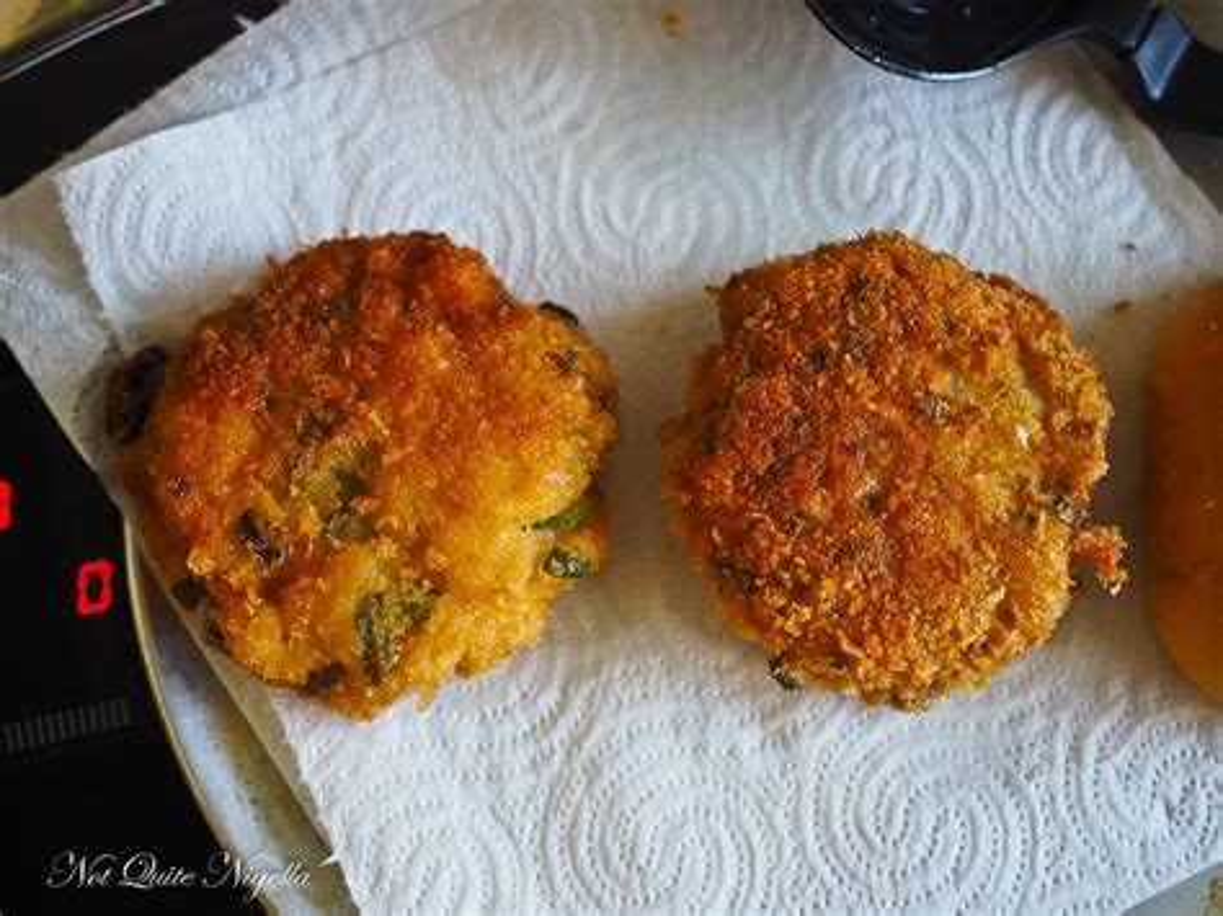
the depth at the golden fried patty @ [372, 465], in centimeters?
37.0 cm from the camera.
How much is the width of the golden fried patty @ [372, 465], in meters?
0.083 m, roughly.
